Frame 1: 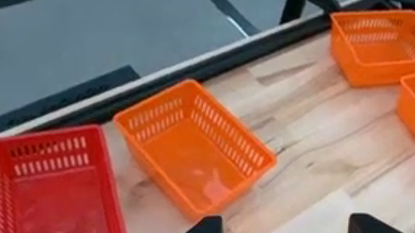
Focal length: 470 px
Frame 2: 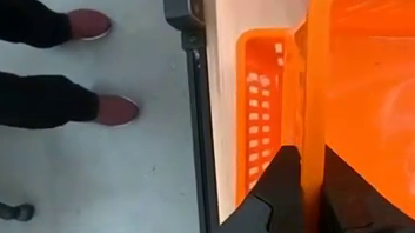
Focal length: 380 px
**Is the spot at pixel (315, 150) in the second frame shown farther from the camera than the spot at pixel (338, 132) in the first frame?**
no

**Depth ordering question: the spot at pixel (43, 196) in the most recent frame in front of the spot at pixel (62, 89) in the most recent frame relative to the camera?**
no

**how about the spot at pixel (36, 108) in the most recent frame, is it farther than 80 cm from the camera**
yes

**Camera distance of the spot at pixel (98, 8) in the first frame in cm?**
215.4 cm

